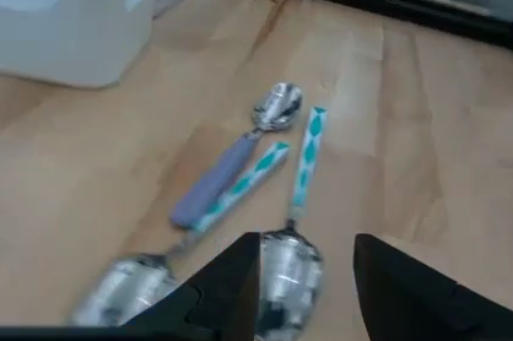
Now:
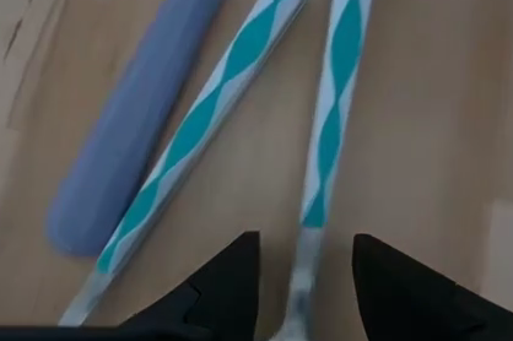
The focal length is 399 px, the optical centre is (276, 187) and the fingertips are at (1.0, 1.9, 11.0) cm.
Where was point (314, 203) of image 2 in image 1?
[297, 196]
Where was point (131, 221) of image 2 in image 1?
[212, 212]
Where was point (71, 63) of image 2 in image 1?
[185, 165]
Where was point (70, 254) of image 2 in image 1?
[178, 227]
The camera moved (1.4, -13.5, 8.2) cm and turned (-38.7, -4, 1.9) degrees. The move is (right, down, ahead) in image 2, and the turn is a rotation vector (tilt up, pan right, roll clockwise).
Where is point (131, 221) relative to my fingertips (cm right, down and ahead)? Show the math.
Same point in image 1: (212, 212)
Lens distortion: small
Without the rotation = (212, 212) rotated by (38.7, 4, -1.9) degrees = (227, -90)
Parallax in y = -90 − 221 = -311 px
Pixels from centre = -90 − 187 = -277 px
Depth = (focal length × move down − pixels from centre × move ahead) / parallax = (399 × (-13.5) − (-277) × 8.2) / (-311) = (-5386.5 − (-2271.4)) / (-311) = -3115.1 / (-311) = 10.0 cm
Right of the camera = (x − centre x) × depth / focal length = (131 − 276) × 10.0 / 399 = -3.6 cm
Down from the camera = (y − centre y) × depth / focal length = (221 − 187) × 10.0 / 399 = 0.9 cm
Offset = (right, down, depth) − fingertips = (-3.6, 0.9, 10.0) − (1.0, 1.9, 11.0) = (-4.6, -1.0, -1.0) cm
Would closing now pinch that exact spot? maybe
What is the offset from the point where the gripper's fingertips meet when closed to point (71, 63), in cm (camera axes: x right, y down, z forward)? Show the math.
Same point in image 1: (185, 165)
Lens distortion: small
Without the rotation = (185, 165) rotated by (38.7, 4, -1.9) degrees = (183, -163)
Parallax in y = -163 − 63 = -226 px
Pixels from centre = -163 − 187 = -350 px
Depth = (focal length × move down − pixels from centre × move ahead) / parallax = (399 × (-13.5) − (-350) × 8.2) / (-226) = (-5386.5 − (-2870)) / (-226) = -2516.5 / (-226) = 11.1 cm
Right of the camera = (x − centre x) × depth / focal length = (71 − 276) × 11.1 / 399 = -5.7 cm
Down from the camera = (y − centre y) × depth / focal length = (63 − 187) × 11.1 / 399 = -3.4 cm
Offset = (right, down, depth) − fingertips = (-5.7, -3.4, 11.1) − (1.0, 1.9, 11.0) = (-6.7, -5.3, 0.1) cm
Would closing now pinch that exact spot? no
